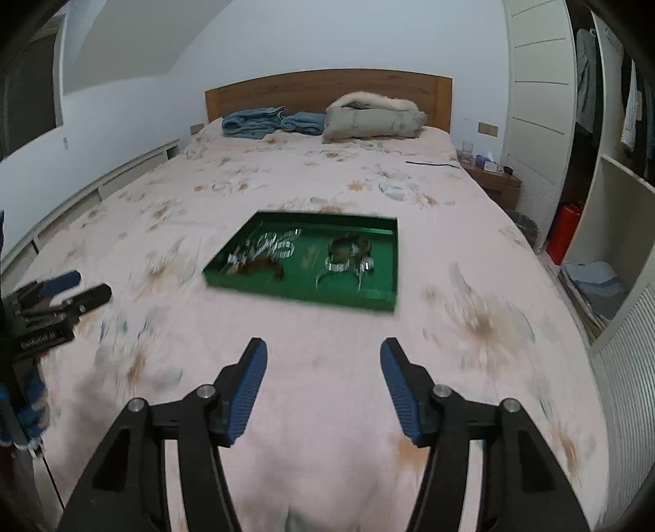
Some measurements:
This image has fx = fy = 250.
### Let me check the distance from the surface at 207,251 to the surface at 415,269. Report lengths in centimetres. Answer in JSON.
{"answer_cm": 38.9}

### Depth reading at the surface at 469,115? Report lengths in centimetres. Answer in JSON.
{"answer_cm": 127.3}

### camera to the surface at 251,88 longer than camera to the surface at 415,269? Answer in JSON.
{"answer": true}

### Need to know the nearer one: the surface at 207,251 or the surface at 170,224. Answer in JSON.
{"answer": "surface at 207,251"}

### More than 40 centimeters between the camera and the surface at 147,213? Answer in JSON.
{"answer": true}

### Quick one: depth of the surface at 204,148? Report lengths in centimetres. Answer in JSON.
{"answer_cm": 133.4}

